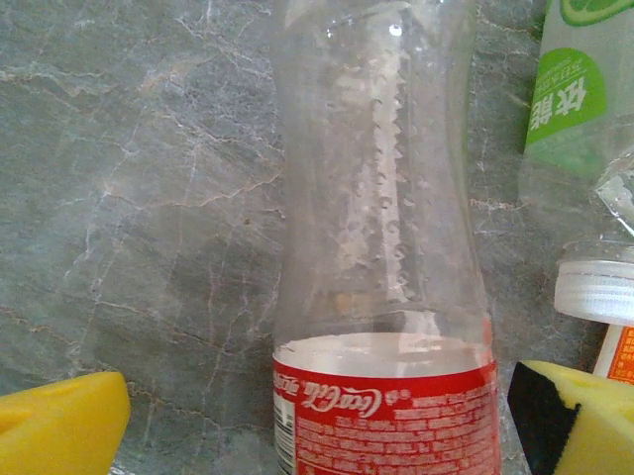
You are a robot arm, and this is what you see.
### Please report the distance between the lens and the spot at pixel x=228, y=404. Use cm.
13.4

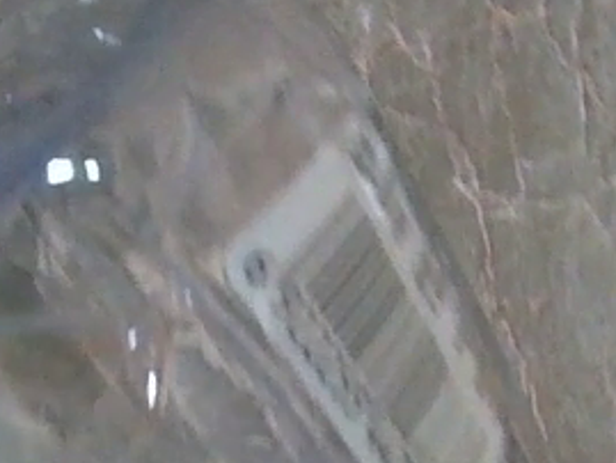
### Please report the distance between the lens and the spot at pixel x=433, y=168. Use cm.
13.1

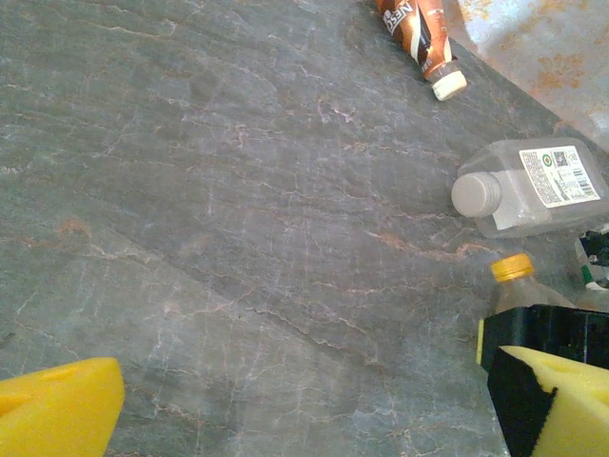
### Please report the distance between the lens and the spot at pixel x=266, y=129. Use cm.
31.8

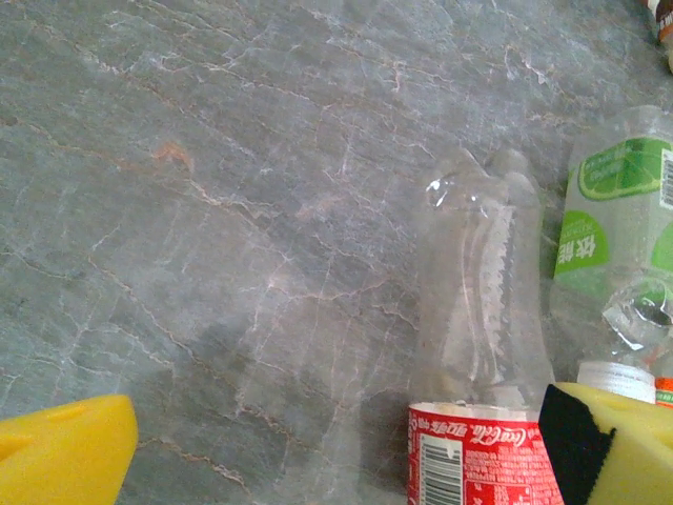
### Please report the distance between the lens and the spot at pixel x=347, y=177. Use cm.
22.5

